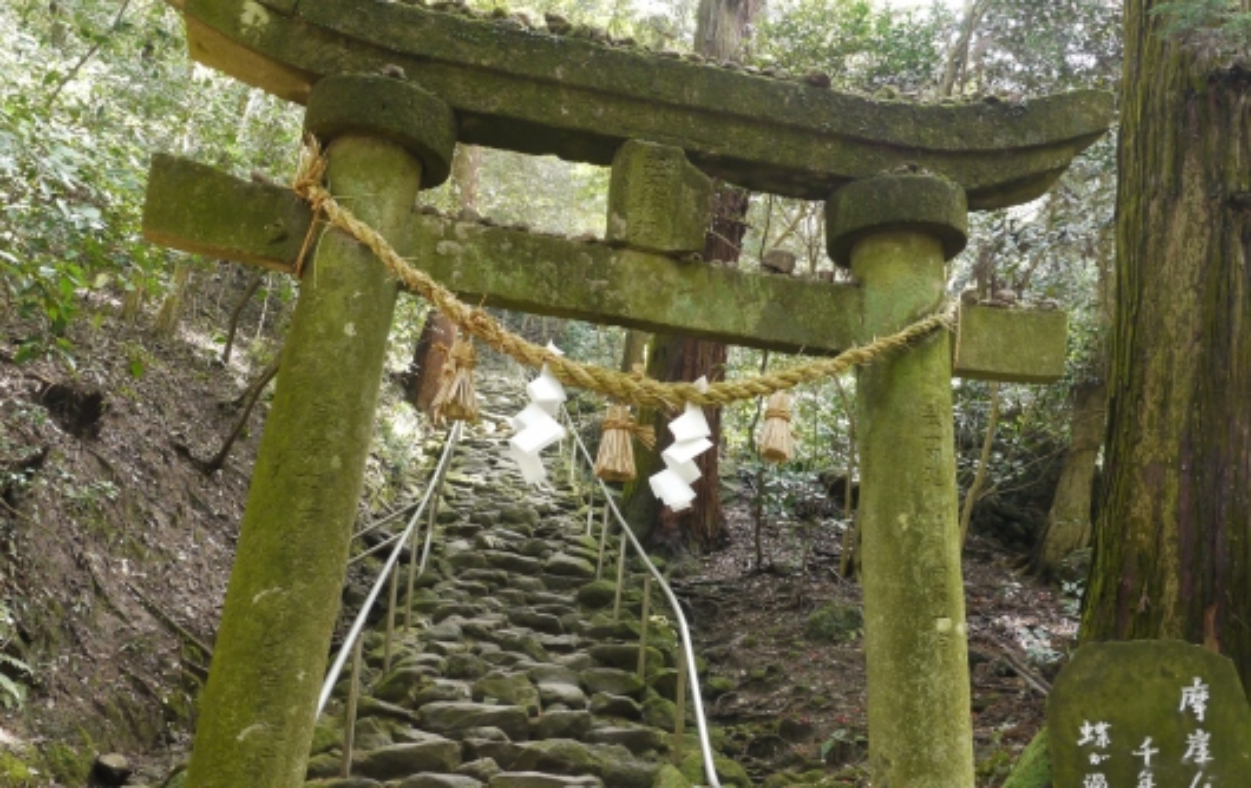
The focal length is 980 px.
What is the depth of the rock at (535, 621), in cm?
634.8
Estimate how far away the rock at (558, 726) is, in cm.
477.7
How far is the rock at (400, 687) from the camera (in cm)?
512.5
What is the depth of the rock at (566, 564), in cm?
738.3
